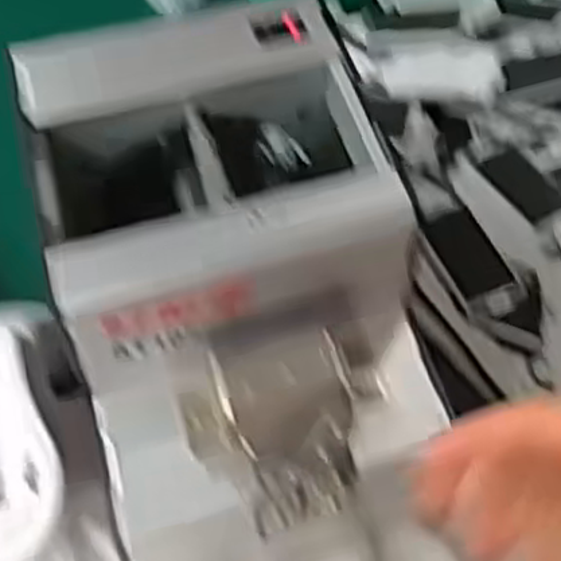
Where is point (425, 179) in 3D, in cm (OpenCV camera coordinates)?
(7.6, -5.3, 50.0)

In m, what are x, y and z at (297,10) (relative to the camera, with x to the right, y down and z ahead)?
(0.007, -0.108, 0.377)

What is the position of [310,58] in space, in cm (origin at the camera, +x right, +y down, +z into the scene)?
(1.2, -8.8, 37.7)

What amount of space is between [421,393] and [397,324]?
0.095 feet

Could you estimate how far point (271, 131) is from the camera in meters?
0.410

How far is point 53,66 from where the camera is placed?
365mm

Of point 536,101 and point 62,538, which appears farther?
point 536,101

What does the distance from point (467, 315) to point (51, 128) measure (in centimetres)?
21.1

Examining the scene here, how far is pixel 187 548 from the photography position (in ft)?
1.346

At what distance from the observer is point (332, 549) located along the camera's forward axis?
1.359 feet

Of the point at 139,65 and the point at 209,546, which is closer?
the point at 139,65

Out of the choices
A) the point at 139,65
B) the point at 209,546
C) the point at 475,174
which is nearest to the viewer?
the point at 139,65

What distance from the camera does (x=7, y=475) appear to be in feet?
1.249

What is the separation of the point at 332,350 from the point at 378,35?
262mm

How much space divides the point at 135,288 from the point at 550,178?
0.847ft

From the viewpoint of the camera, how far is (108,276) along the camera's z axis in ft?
1.083

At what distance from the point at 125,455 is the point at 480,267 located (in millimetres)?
187

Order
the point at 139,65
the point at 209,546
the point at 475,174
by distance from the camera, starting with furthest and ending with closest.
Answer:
the point at 475,174, the point at 209,546, the point at 139,65

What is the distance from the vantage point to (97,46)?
0.369 meters

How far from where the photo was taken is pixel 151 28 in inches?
14.71

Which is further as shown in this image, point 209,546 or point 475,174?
point 475,174

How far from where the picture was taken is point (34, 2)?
0.678 metres

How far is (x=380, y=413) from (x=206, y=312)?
0.075m
